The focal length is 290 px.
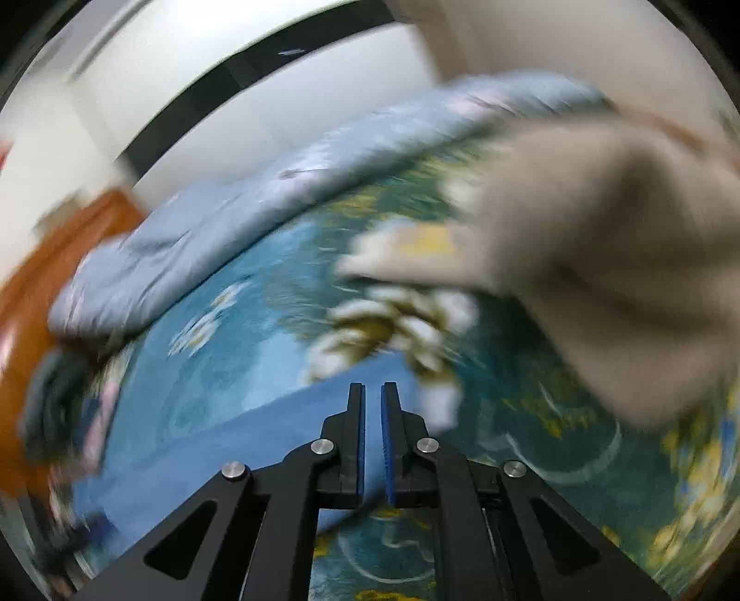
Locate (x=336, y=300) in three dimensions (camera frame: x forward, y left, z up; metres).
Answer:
(0.307, 0.035, 0.020)

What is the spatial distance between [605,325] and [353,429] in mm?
151

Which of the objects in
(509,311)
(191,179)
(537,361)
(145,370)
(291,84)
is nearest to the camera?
(537,361)

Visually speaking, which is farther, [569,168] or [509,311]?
[509,311]

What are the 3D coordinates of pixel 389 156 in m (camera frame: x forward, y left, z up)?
(0.491, -0.041, 0.316)

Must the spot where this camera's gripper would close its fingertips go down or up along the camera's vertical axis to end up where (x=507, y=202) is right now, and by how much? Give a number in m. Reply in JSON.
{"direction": "up", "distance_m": 0.095}

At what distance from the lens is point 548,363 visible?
156mm

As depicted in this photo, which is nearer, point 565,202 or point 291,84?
point 565,202

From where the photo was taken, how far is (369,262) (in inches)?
11.72

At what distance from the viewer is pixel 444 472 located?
68mm

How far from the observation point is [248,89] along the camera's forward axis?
1.160m

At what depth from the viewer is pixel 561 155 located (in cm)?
9.2

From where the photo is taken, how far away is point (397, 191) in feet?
1.389

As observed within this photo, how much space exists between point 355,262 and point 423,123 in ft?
1.250

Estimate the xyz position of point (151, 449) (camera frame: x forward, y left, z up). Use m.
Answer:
(0.302, 0.325, -0.195)

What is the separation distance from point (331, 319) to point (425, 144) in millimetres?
418

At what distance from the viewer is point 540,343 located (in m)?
0.168

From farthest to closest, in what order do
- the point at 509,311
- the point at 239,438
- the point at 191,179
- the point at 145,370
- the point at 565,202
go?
the point at 191,179 → the point at 145,370 → the point at 239,438 → the point at 509,311 → the point at 565,202

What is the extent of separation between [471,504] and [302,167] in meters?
0.637

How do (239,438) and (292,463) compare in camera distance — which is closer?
(292,463)

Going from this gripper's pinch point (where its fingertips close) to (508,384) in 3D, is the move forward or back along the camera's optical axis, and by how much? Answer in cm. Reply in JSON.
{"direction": "forward", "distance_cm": 3.4}

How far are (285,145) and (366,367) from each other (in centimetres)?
173.3

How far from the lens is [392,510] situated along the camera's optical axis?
14.6 centimetres

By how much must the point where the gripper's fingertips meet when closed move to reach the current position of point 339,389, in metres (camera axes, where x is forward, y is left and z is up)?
(0.088, 0.024, -0.018)

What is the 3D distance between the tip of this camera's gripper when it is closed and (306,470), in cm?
6.3

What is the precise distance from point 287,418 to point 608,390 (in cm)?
23.4

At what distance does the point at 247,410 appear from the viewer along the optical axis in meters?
0.259
